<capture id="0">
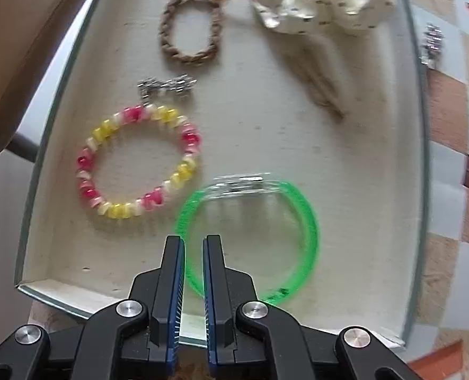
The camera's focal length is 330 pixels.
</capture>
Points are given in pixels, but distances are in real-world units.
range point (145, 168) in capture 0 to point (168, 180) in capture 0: 2 cm
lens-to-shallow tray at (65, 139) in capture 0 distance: 17 cm
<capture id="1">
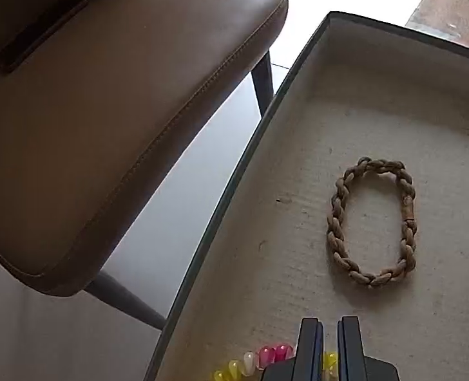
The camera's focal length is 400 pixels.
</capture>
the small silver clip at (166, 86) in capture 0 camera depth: 19 cm
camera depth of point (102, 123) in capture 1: 41 cm
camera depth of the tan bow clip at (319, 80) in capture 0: 20 cm
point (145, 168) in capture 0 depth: 18 cm
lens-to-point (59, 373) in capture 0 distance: 6 cm
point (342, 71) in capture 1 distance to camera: 22 cm
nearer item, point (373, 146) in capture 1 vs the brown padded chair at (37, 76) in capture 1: point (373, 146) in capture 1
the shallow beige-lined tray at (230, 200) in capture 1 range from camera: 16 cm
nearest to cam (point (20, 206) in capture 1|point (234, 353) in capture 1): point (234, 353) in capture 1
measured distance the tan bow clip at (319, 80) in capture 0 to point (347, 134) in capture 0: 4 cm
